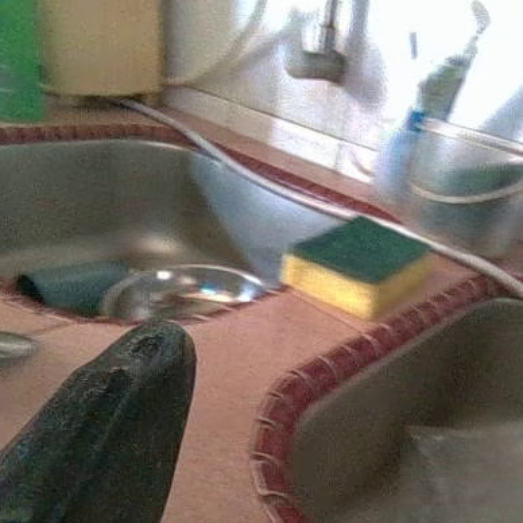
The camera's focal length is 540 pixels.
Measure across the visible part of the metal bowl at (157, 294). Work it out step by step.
Actual size ~ 13.5 cm
Opposite edges: (101, 301), (262, 283)
Size in the image = sqrt((262 - 101)**2 + (301 - 283)**2) = 162 px
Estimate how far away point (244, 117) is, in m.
0.696
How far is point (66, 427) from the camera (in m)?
0.063
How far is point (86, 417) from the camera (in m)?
0.065
